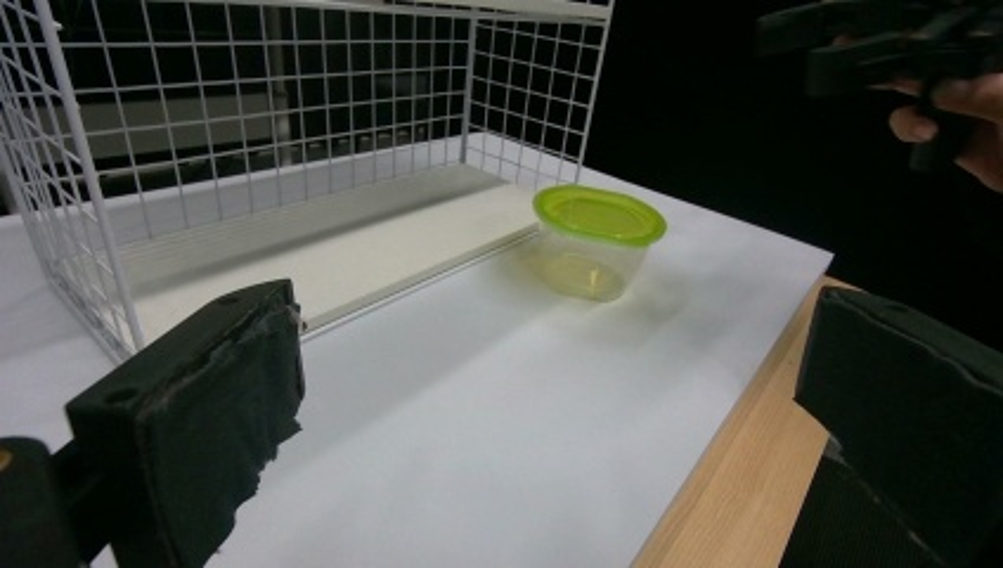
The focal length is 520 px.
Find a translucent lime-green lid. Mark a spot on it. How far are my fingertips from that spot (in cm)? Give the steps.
Where the fingertips would meet: pixel (545, 318), depth ≈ 11.4 cm
Translucent lime-green lid: pixel (599, 214), depth ≈ 42.7 cm
Ahead = object depth - fingertip depth = 42.7 - 11.4 = 31.3 cm
Right of the fingertips ≈ 7.2 cm
Down from the fingertips ≈ -6.6 cm
Total distance = sqrt(ahead^2 + right^2 + down^2) = sqrt(31.3^2 + 7.2^2 + (-6.6)^2) = 32.8 cm
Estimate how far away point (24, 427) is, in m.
0.239
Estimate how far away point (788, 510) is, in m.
0.279
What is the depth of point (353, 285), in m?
0.356
